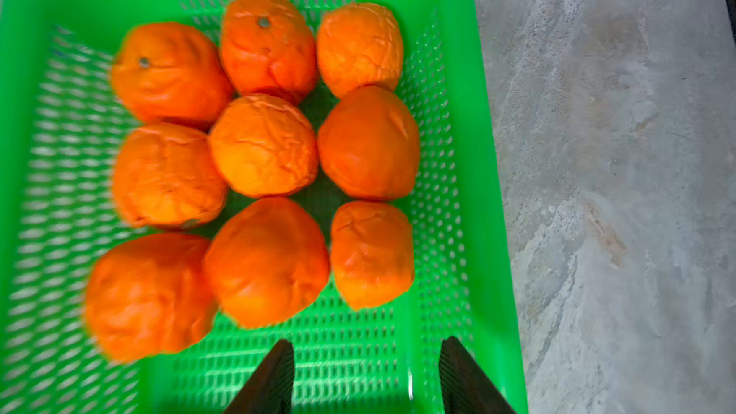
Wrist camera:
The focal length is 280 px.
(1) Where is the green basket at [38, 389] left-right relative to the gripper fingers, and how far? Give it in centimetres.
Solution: Left by 18.0 cm.
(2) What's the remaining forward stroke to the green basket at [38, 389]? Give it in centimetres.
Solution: 3.1 cm.
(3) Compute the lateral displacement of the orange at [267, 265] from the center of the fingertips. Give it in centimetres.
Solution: Left by 5.4 cm.
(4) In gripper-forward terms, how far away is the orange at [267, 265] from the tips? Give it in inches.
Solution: 2.5 in.
